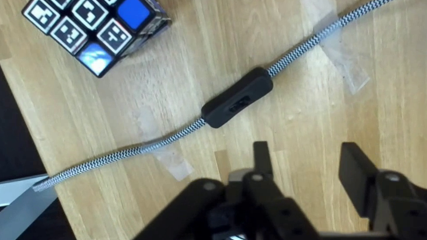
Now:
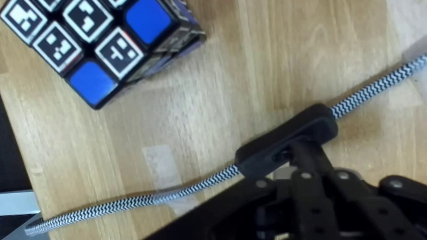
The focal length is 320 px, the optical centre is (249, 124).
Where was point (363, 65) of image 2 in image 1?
[287, 37]
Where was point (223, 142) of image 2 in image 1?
[191, 101]
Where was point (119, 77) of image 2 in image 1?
[115, 53]
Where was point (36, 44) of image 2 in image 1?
[53, 33]
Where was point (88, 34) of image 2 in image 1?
[91, 24]
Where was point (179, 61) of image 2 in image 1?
[152, 41]
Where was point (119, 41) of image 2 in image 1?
[114, 28]
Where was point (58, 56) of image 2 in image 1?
[70, 41]
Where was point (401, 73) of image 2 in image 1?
[312, 41]
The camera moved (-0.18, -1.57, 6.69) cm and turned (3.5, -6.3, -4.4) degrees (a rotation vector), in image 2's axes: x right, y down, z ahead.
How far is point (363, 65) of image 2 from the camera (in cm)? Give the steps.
Same point in image 1: (287, 37)
Lens distortion: small
With the camera's turn undone = (287, 37) rotated by (-3.5, 6.3, 4.4) degrees = (328, 61)
Parallax in x = 328 - 363 = -35 px
Pixels from centre = 328 - 249 = 79 px
Depth = (focal length · move right - pixels from centre · move ahead) / parallax = (320 · (-0.18) - 79 · 6.69) / (-35) = (-57.6 - 528.51) / (-35) = -586.11 / (-35) = 16.7 cm
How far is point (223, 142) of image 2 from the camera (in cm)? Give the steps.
Same point in image 1: (191, 101)
Lens distortion: small
With the camera's turn undone = (191, 101) rotated by (-3.5, 6.3, 4.4) degrees = (228, 118)
Parallax in y = 118 - 142 = -24 px
Pixels from centre = 118 - 124 = -6 px
Depth = (focal length · move down - pixels from centre · move ahead) / parallax = (320 · (-1.57) - (-6) · 6.69) / (-24) = (-502.4 - (-40.14)) / (-24) = -462.26 / (-24) = 19.3 cm
